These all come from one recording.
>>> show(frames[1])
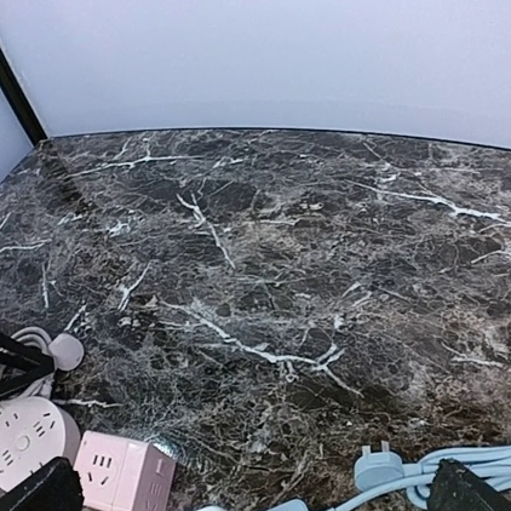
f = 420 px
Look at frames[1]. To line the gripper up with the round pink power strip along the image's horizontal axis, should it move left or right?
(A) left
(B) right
A

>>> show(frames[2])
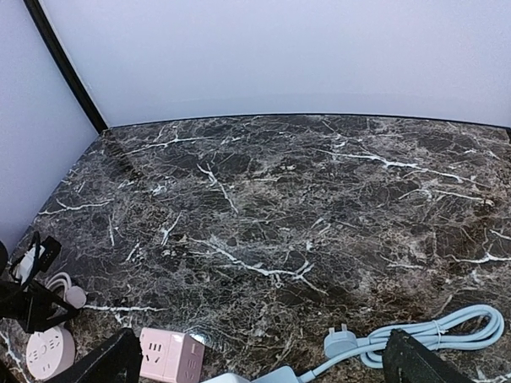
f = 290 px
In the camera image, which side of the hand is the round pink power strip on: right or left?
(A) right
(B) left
B

